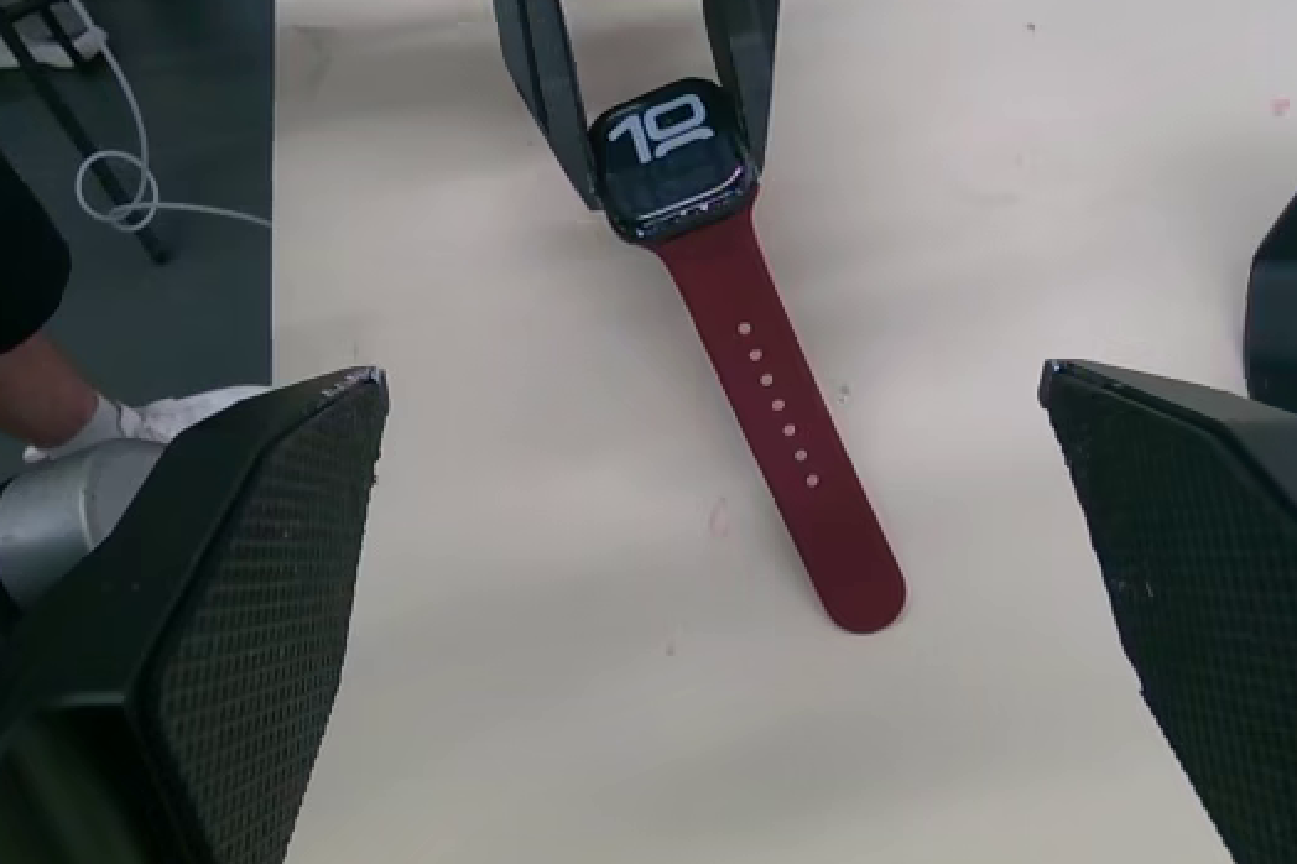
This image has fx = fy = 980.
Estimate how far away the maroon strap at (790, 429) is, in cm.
21.9
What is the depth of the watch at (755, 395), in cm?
21.7
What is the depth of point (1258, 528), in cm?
6.8
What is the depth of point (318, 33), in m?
0.373
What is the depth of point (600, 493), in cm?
24.4
